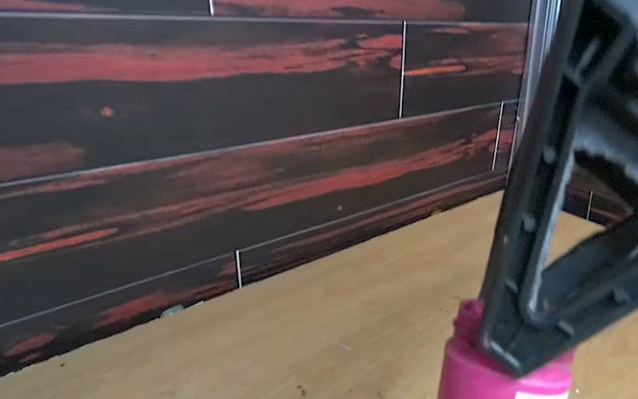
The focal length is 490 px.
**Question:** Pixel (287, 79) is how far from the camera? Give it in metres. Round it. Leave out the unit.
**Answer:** 0.54

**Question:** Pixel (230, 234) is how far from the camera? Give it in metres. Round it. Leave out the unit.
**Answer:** 0.56

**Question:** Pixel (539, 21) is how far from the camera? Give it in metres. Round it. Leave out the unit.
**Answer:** 0.72

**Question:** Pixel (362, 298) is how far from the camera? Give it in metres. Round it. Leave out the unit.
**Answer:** 0.53

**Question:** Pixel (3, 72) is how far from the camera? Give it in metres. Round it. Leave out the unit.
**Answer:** 0.43

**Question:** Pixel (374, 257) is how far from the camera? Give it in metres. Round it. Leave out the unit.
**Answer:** 0.62

